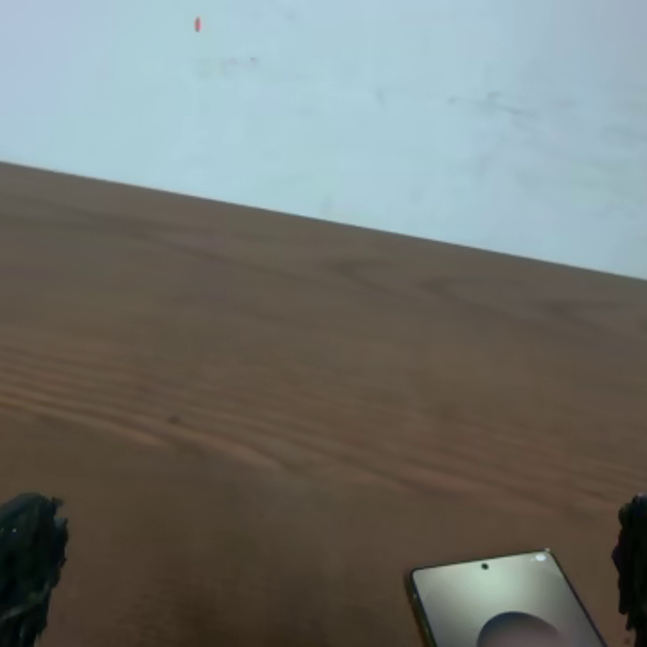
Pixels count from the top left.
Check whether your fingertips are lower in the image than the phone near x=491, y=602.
No.

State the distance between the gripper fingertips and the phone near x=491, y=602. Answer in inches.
Roughly 7.9 in.

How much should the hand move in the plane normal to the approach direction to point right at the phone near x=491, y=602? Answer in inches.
2.6 in to the right, 6.1 in down.

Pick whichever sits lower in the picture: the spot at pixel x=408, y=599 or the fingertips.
The spot at pixel x=408, y=599.

